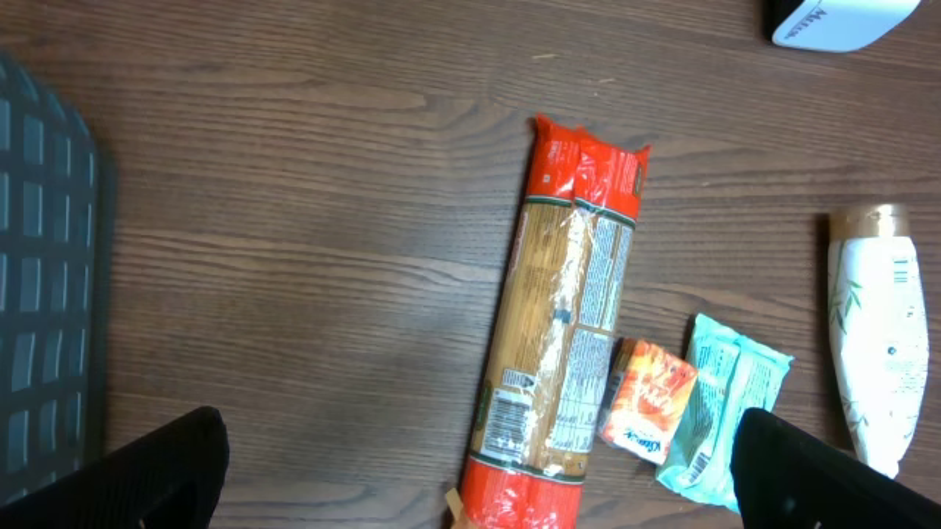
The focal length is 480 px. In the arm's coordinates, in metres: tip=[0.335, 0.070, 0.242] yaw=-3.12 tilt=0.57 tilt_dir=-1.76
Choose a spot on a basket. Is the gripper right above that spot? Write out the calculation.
Basket: pixel (44, 296)
Spot straight below the gripper: (423, 347)
Offset right in the picture ~ -0.202 m
Offset up in the picture ~ 0.031 m
Picture right, in the arm's axes = (cos(yaw), sin(yaw)) = (cos(-3.12), sin(-3.12)) = (-1.000, -0.022)
Picture up, in the arm's axes = (-sin(yaw), cos(yaw)) = (0.022, -1.000)
Move = offset right * picture right + offset up * picture up = -0.202 * (-1.000, -0.022) + 0.031 * (0.022, -1.000) = (0.203, -0.027) m
Goal = tip + move = (0.335, 0.070) + (0.203, -0.027) = (0.538, 0.043) m
Length of the move = sqrt(0.203**2 + (-0.027)**2) = 0.205 m
Lined up (within 0.02 m)? 0.205 >= 0.02, so no
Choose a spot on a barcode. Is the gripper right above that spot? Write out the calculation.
Barcode: pixel (513, 404)
Spot straight below the gripper: (423, 347)
Offset right in the picture ~ 0.058 m
Offset up in the picture ~ -0.035 m
Picture right, in the arm's axes = (cos(yaw), sin(yaw)) = (cos(-3.12), sin(-3.12)) = (-1.000, -0.022)
Picture up, in the arm's axes = (-sin(yaw), cos(yaw)) = (0.022, -1.000)
Move = offset right * picture right + offset up * picture up = 0.058 * (-1.000, -0.022) + (-0.035) * (0.022, -1.000) = (-0.059, 0.034) m
Goal = tip + move = (0.335, 0.070) + (-0.059, 0.034) = (0.276, 0.104) m
Length of the move = sqrt((-0.059)**2 + 0.034**2) = 0.068 m
Lined up (within 0.02 m)? 0.068 >= 0.02, so no
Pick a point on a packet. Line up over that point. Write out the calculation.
Packet: pixel (566, 324)
Spot straight below the gripper: (423, 347)
Offset right in the picture ~ 0.092 m
Offset up in the picture ~ 0.018 m
Picture right, in the arm's axes = (cos(yaw), sin(yaw)) = (cos(-3.12), sin(-3.12)) = (-1.000, -0.022)
Picture up, in the arm's axes = (-sin(yaw), cos(yaw)) = (0.022, -1.000)
Move = offset right * picture right + offset up * picture up = 0.092 * (-1.000, -0.022) + 0.018 * (0.022, -1.000) = (-0.092, -0.020) m
Goal = tip + move = (0.335, 0.070) + (-0.092, -0.020) = (0.243, 0.050) m
Length of the move = sqrt((-0.092)**2 + (-0.020)**2) = 0.094 m
Lined up before the move (within 0.02 m)? 0.094 >= 0.02, so no
